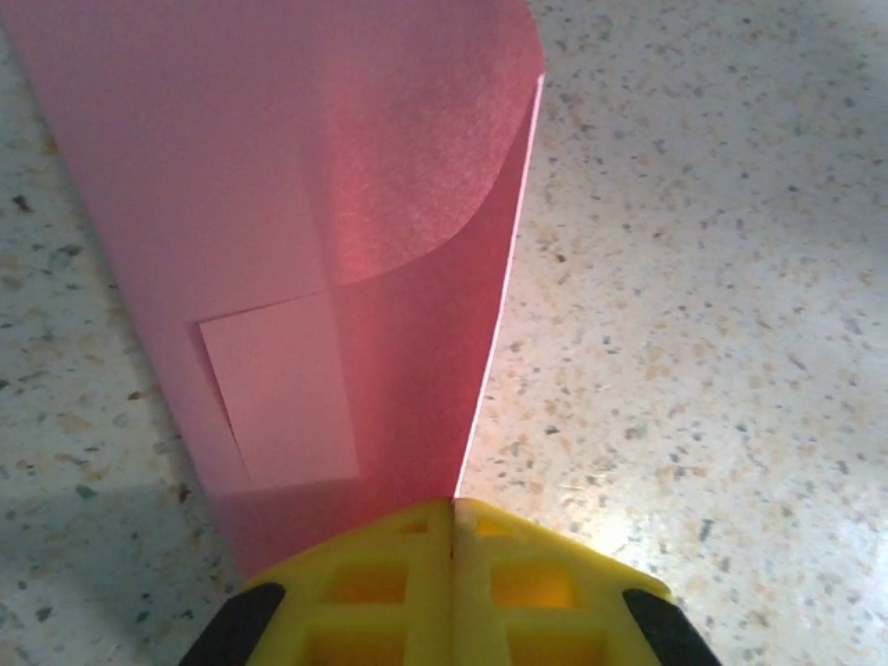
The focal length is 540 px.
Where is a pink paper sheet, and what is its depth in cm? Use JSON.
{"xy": [297, 172], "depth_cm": 11.0}
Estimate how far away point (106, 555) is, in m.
0.090
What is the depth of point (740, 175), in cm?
15.3
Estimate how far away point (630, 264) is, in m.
0.135
